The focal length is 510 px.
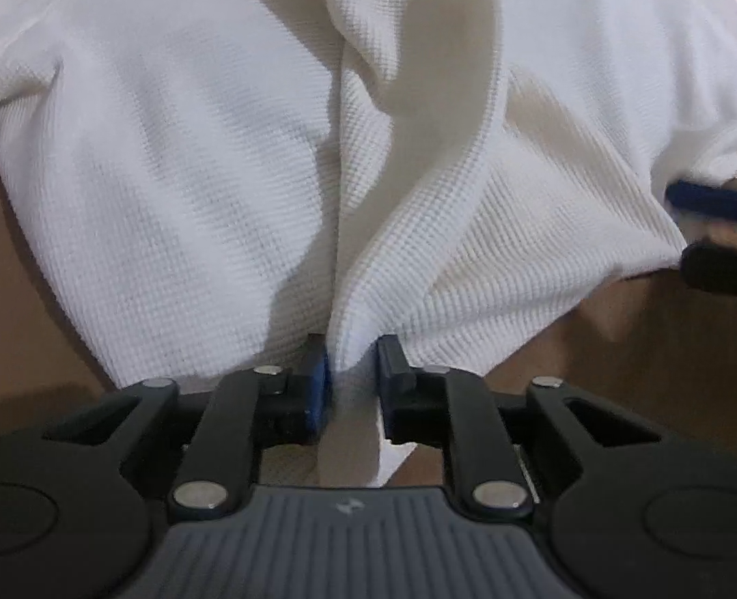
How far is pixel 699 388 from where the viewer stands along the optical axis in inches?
8.71

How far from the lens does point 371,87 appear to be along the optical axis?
18.3 cm

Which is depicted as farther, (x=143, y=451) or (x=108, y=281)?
(x=108, y=281)

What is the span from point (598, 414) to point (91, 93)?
19.7cm

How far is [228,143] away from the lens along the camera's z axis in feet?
0.582

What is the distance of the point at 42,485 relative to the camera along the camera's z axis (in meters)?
0.062

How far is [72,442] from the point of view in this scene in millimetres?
80

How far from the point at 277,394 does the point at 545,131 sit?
0.508 ft

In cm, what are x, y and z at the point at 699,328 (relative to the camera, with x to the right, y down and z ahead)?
(17.6, 2.0, 23.1)

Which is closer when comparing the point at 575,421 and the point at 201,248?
the point at 575,421

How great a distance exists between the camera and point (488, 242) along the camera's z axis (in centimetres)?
16.9

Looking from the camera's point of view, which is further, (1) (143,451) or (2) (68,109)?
(2) (68,109)

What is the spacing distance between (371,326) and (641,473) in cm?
9.2

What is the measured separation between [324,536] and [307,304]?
11.6cm

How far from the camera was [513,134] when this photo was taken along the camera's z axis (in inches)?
7.63

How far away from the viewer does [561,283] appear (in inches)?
6.57

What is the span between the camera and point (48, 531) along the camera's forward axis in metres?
0.054

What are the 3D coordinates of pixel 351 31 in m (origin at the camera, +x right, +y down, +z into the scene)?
(-0.006, -0.103, 0.179)

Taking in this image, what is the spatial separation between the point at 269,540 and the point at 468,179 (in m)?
0.121

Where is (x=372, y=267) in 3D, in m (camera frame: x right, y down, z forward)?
(0.001, -0.009, 0.149)

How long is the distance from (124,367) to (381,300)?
0.085 meters
